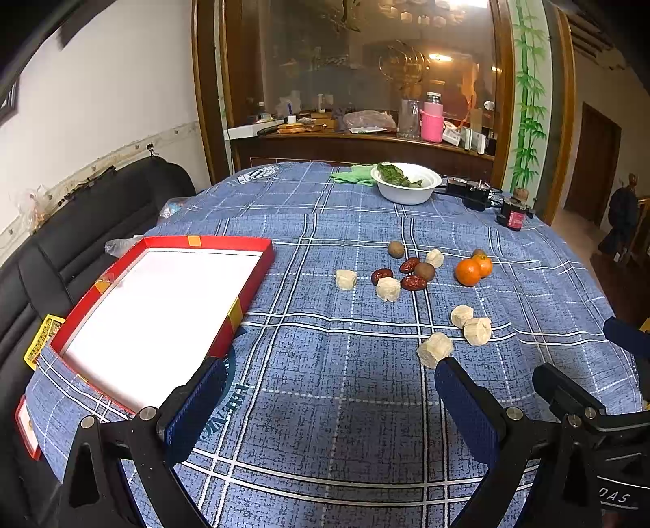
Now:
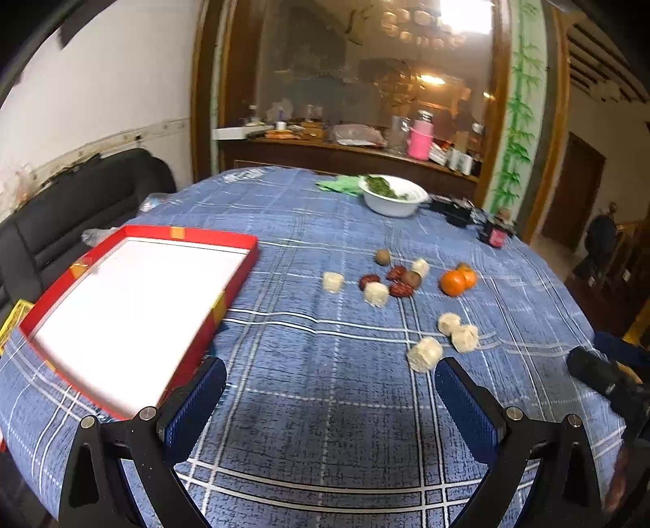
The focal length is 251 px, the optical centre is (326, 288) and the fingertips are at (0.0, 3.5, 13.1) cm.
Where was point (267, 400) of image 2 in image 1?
[281, 399]
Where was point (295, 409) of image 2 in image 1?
[307, 407]
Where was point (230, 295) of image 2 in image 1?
[246, 299]
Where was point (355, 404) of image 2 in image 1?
[364, 401]
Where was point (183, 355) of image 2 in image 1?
[203, 360]
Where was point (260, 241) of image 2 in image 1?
[275, 242]
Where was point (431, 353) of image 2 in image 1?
[439, 349]
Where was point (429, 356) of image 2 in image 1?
[437, 352]
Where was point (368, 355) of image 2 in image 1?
[379, 352]
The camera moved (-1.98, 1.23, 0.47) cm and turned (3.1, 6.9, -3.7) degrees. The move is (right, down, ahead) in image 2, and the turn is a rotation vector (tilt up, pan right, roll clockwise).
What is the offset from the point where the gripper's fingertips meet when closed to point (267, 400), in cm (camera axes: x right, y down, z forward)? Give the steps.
Match in image 1: (281, 399)
Lens distortion: small
Corrected for the turn = (281, 399) rotated by (-3.1, -6.9, 3.7) degrees = (239, 415)
Shift in x = 239 - 267 = -28 px
Pixels from centre = 239 - 326 = -87 px
Depth = (focal length * move right - pixels from centre * move ahead) / shift = (251 * (-1.98) - (-87) * 0.47) / (-28) = (-496.98 - (-40.89)) / (-28) = -456.09 / (-28) = 16.3 cm
Right of the camera ≈ -4.2 cm
Down from the camera ≈ 8.0 cm
Offset = (right, down, depth) - fingertips = (-4.2, 8.0, 16.3) - (0.0, 3.5, 13.1) = (-4.2, 4.5, 3.2) cm
Is that point where the fingertips would close? no
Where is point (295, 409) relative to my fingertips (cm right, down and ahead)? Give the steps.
Match in image 1: (307, 407)
Lens distortion: small
Corrected for the turn = (307, 407) rotated by (-3.1, -6.9, 3.7) degrees = (267, 424)
Shift in x = 267 - 295 = -28 px
Pixels from centre = 267 - 326 = -59 px
Depth = (focal length * move right - pixels from centre * move ahead) / shift = (251 * (-1.98) - (-59) * 0.47) / (-28) = (-496.98 - (-27.73)) / (-28) = -469.25 / (-28) = 16.8 cm
Right of the camera ≈ -2.3 cm
Down from the camera ≈ 8.9 cm
Offset = (right, down, depth) - fingertips = (-2.3, 8.9, 16.8) - (0.0, 3.5, 13.1) = (-2.3, 5.4, 3.7) cm
Is that point where the fingertips would close? no
